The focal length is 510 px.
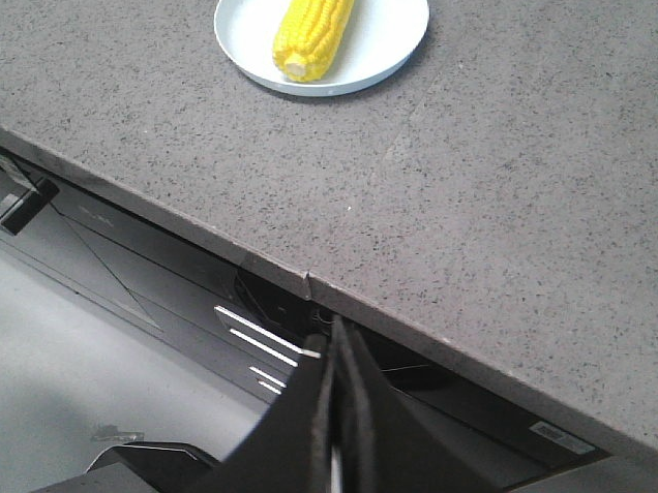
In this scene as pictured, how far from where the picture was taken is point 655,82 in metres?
0.408

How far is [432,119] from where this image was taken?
15.77 inches

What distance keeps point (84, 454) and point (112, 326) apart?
289 millimetres

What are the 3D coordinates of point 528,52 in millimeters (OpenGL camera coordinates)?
(169, 165, -433)

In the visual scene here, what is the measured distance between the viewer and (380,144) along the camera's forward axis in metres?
0.391

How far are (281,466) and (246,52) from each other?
43.0cm

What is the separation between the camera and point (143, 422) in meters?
1.140

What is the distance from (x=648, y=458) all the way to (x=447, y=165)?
0.218 m

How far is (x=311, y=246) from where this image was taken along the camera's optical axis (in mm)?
349

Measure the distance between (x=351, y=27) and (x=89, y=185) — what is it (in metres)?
0.264

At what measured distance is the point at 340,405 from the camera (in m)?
0.093

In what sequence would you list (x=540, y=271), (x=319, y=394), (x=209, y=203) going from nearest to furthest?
(x=319, y=394) < (x=540, y=271) < (x=209, y=203)

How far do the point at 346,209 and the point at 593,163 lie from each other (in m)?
0.182

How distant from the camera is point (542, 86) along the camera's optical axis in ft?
1.353

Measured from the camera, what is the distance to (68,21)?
1.577 feet

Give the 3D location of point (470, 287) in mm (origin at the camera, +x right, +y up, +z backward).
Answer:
(90, -26, -328)

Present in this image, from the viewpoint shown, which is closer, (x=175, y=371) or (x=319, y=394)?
(x=319, y=394)

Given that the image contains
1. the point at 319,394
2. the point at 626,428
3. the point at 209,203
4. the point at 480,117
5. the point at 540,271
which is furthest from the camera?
the point at 480,117

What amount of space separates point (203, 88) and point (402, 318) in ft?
0.850

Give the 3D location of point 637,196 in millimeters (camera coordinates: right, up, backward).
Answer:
(213, 34, -355)

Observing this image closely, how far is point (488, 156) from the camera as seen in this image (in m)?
0.380
